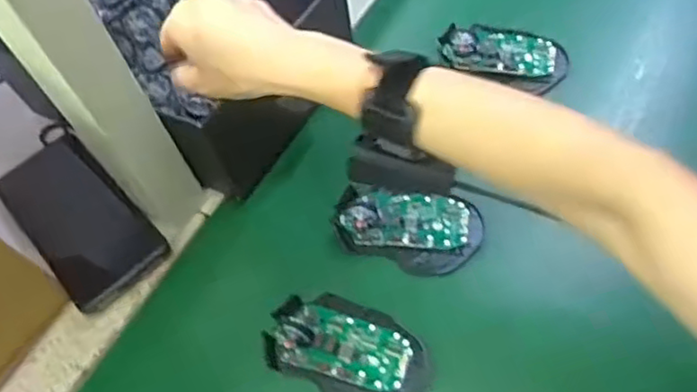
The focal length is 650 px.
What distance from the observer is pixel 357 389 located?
0.453 meters

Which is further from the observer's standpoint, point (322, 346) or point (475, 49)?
point (475, 49)

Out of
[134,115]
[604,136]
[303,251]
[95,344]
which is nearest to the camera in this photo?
[604,136]

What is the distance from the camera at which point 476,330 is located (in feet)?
1.658

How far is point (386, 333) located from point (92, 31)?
10.63 inches

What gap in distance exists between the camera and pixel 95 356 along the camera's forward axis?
49.3 cm

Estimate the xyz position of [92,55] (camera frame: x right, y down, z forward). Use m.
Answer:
(-0.143, -0.079, 0.386)

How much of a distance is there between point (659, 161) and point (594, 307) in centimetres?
15.8

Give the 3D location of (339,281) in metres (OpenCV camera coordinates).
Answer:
(-0.007, 0.072, 0.546)

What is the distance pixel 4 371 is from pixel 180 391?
4.93 inches

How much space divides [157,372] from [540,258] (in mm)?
317

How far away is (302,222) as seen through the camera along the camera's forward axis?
55.1 centimetres

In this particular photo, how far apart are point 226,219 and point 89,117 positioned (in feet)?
0.550

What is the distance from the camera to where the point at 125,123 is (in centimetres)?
43.0

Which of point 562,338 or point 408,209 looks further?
point 408,209

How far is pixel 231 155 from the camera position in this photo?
21.53 inches

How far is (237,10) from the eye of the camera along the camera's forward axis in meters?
0.434

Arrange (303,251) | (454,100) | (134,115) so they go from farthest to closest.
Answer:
(303,251) → (134,115) → (454,100)

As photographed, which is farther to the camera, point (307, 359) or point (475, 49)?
point (475, 49)

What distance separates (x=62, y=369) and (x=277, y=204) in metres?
0.202

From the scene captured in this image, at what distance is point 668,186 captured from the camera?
12.17 inches

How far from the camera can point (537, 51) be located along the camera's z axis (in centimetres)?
59.1

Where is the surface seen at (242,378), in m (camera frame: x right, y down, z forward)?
(-0.086, 0.152, 0.542)
